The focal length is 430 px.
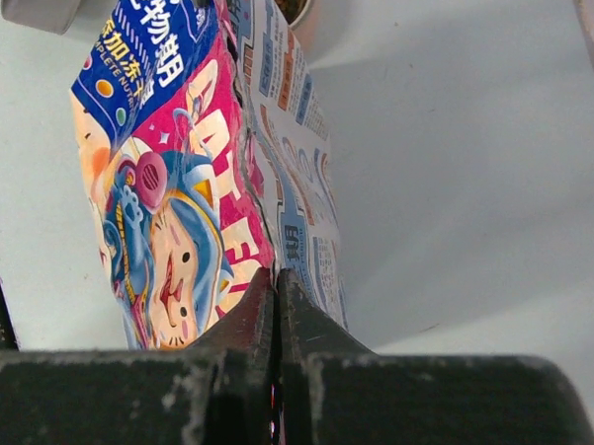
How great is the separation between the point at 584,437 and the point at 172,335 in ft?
0.64

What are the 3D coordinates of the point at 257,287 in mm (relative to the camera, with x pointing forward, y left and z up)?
(121, 11, -19)

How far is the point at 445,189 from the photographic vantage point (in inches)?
18.89

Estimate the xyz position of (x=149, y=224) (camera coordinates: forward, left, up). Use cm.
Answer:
(22.5, 7.9, -0.1)

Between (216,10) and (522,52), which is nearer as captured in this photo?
(216,10)

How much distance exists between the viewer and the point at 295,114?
0.867ft

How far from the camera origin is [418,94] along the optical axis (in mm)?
482

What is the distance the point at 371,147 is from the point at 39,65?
33.7 cm

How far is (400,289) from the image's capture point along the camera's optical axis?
45.7 cm

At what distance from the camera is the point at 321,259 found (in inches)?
8.63

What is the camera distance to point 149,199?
0.22 m

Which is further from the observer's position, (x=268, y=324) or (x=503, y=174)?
(x=503, y=174)

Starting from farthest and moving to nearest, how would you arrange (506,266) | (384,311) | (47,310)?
(506,266) → (384,311) → (47,310)

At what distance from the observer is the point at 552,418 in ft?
0.10

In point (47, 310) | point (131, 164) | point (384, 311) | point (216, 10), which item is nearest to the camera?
point (216, 10)

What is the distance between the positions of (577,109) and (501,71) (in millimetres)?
113

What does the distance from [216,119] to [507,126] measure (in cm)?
44.0

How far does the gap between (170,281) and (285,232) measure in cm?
6.9

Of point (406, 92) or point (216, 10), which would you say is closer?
point (216, 10)

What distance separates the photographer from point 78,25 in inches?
15.74

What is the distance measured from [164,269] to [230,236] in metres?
0.06

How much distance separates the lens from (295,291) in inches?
4.63

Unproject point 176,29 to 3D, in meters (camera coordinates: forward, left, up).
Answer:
(0.196, 0.057, 0.090)
